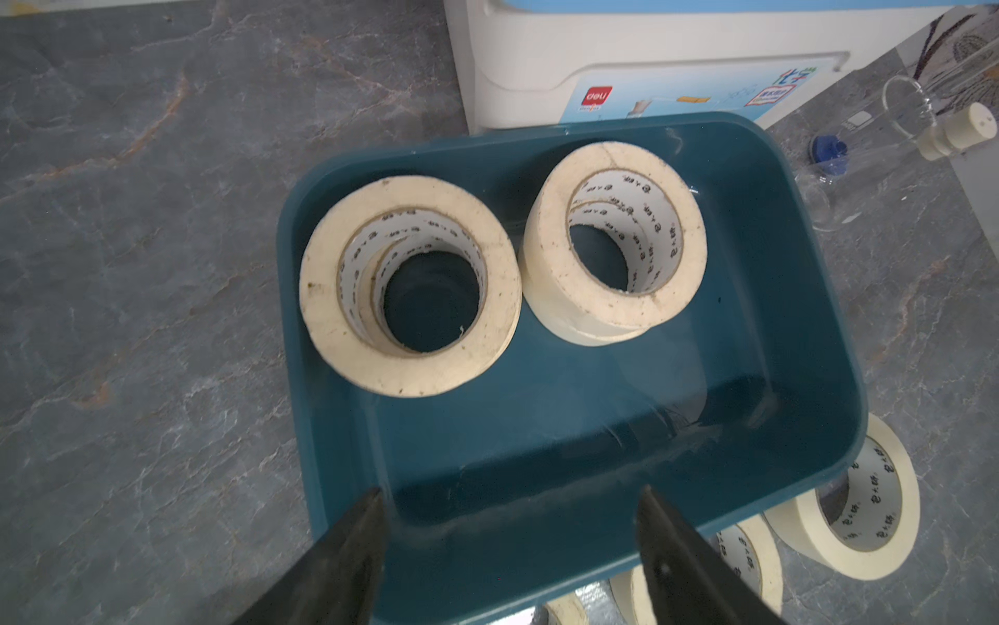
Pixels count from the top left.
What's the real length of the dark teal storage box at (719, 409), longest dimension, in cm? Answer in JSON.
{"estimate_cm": 35.4}
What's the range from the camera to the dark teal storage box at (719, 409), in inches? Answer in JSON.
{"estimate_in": 11.4}
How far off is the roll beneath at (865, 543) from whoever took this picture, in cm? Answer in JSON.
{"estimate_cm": 26.5}
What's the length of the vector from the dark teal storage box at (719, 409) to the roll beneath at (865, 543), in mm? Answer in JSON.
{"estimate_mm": 134}
